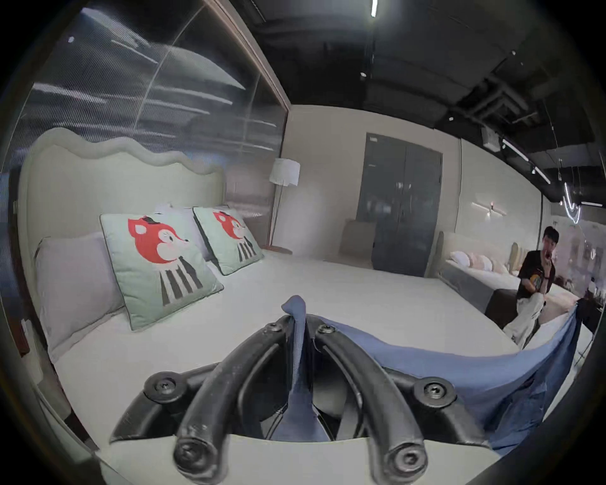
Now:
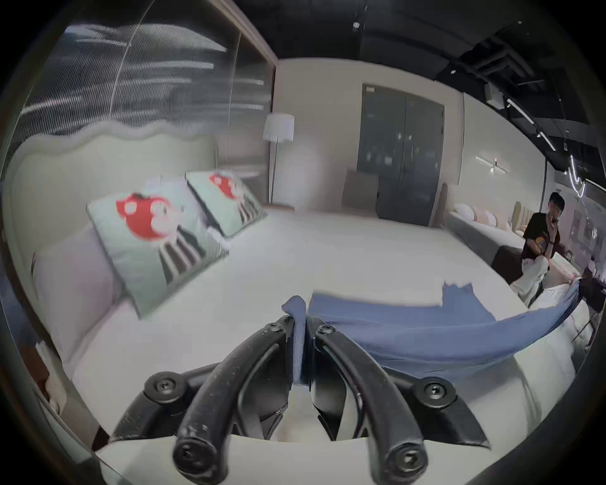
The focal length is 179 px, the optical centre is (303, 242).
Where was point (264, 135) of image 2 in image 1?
[271, 177]
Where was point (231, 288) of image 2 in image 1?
[222, 320]
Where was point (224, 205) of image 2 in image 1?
[225, 242]
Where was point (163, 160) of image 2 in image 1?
[174, 189]
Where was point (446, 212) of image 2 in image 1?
[442, 261]
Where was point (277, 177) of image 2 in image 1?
[280, 220]
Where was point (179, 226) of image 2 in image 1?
[181, 256]
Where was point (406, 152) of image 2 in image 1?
[405, 202]
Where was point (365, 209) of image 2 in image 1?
[361, 257]
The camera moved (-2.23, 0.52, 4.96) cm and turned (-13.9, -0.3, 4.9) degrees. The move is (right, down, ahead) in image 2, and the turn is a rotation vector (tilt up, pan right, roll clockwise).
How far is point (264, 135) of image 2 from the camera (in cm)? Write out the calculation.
In image 1: (271, 177)
Lens distortion: too large to triangulate
Estimated depth ≈ 183.7 cm
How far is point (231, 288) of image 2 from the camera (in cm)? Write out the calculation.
In image 1: (222, 320)
Lens distortion: too large to triangulate
Estimated depth ≈ 49.9 cm
